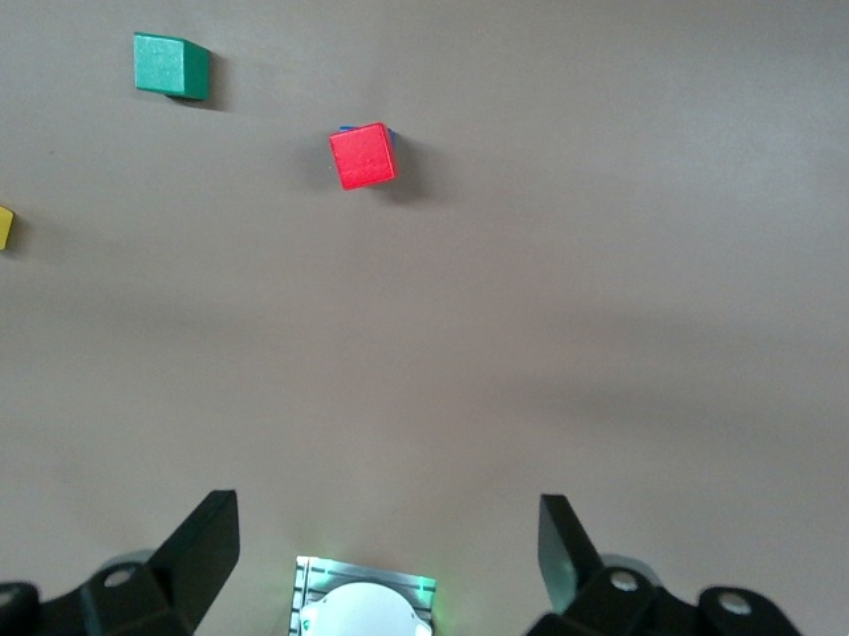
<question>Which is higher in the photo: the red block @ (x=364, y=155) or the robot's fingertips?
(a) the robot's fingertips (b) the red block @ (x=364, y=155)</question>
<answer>b</answer>
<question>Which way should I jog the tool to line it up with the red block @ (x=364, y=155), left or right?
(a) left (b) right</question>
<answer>a</answer>
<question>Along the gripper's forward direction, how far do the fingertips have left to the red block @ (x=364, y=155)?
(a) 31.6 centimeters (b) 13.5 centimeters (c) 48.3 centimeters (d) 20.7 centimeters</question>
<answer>a</answer>
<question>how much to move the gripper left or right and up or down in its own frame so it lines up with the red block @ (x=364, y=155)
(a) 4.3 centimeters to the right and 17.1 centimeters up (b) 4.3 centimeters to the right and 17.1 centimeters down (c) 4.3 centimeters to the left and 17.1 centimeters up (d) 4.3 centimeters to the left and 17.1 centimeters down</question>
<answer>c</answer>
